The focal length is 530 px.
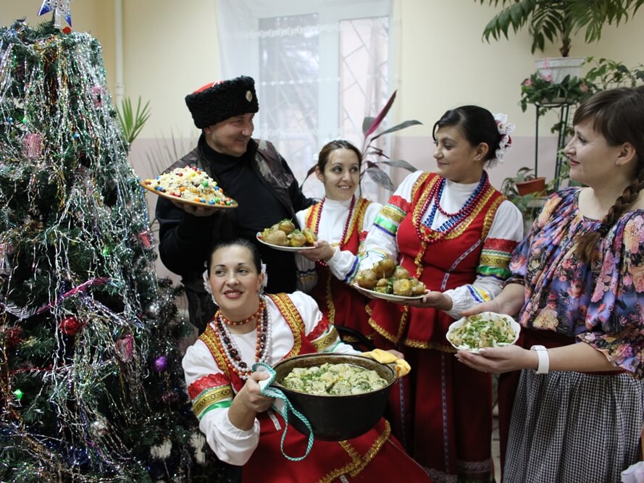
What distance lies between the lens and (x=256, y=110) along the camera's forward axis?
206 centimetres

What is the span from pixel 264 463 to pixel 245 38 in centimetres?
295

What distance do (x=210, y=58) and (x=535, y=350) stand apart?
320 centimetres

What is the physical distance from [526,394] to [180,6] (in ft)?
11.5

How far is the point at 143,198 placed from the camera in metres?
1.81

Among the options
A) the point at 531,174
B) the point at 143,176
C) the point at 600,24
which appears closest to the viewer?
the point at 600,24

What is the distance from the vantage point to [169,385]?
1.81 metres

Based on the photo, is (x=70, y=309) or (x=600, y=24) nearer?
(x=70, y=309)

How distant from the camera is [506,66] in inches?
127

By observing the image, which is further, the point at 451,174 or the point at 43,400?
the point at 451,174

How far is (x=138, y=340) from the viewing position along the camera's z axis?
1.66 meters

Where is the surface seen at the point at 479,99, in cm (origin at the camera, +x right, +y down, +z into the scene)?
(99, -89, 331)

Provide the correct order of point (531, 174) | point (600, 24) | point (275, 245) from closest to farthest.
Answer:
point (275, 245) → point (600, 24) → point (531, 174)

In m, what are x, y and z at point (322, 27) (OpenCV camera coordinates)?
(0.00, -1.42, 3.48)

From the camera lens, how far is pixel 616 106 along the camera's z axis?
1.39 meters

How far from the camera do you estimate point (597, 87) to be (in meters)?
2.81

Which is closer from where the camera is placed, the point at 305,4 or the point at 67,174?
the point at 67,174

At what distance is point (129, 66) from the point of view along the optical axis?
13.2ft

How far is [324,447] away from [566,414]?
28.2 inches

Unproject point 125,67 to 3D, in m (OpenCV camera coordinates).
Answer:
(-1.52, -1.34, 4.03)

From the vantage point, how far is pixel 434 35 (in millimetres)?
3326

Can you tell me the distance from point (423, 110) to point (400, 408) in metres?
2.07

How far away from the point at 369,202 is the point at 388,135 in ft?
3.98
